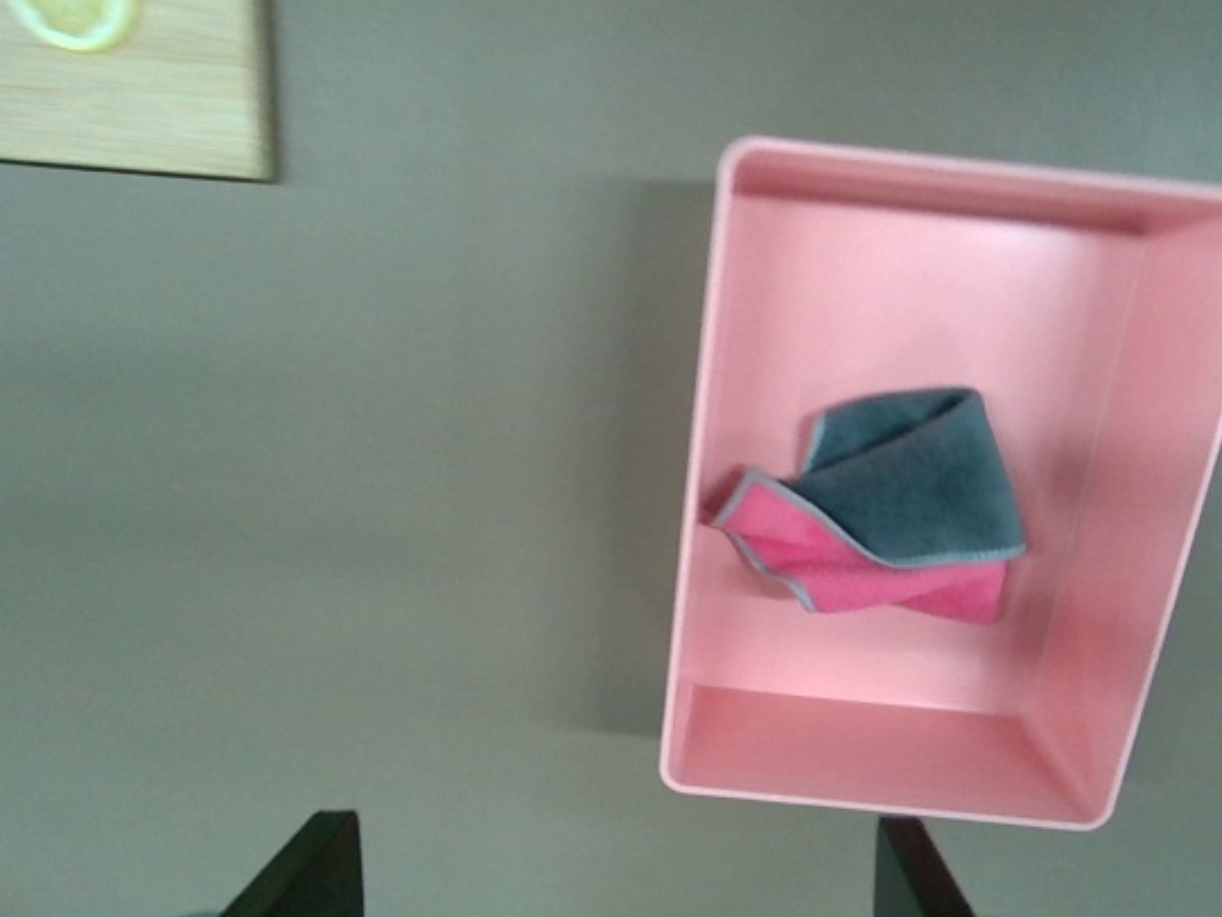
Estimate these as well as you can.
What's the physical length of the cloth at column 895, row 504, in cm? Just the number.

17

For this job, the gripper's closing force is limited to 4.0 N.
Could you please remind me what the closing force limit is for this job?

4.0 N

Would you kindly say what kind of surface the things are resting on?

They are resting on a plain, greyish flat surface.

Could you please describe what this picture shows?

A pink and dark grey-green cloth lies crumpled in an open pink container, with the corner of a light wooden board holding a yellow, lemon-like slice at the top left.

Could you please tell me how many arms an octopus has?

An octopus has eight arms.

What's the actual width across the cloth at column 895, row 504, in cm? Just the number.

12

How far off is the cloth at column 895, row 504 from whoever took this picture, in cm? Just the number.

49

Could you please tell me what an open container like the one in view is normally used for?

Holding or storing things

